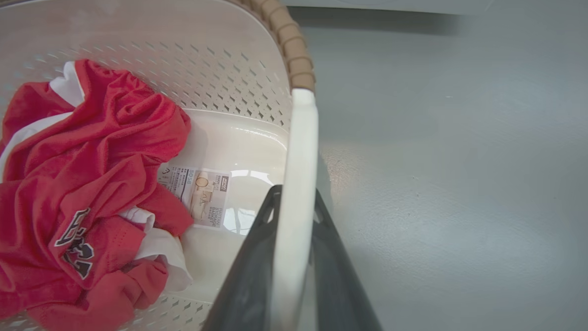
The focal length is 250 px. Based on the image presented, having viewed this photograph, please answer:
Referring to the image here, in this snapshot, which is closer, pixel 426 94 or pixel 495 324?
pixel 495 324

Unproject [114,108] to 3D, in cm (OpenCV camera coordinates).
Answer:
(-13.7, -4.3, 19.4)

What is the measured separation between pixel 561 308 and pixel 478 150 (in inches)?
5.39

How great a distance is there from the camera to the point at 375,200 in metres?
0.215

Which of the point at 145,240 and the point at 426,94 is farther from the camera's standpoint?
the point at 426,94

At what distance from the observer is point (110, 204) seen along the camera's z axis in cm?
17.4

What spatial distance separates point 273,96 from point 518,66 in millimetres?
221

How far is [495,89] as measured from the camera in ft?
0.711

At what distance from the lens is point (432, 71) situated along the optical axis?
9.22 inches

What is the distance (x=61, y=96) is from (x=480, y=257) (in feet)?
1.187

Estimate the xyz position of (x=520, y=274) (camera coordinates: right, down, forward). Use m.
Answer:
(0.176, 0.084, 0.175)

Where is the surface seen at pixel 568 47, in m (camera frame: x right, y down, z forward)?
(0.248, -0.108, 0.211)

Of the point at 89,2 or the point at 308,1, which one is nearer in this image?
the point at 89,2

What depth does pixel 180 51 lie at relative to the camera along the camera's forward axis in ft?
0.619

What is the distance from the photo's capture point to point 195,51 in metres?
0.186

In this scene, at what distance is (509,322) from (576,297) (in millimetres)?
54

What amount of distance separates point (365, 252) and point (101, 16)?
25.8cm

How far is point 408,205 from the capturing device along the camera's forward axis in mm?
208

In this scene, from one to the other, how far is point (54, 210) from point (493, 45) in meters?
0.375

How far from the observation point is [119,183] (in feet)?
0.580

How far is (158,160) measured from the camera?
20.6 centimetres
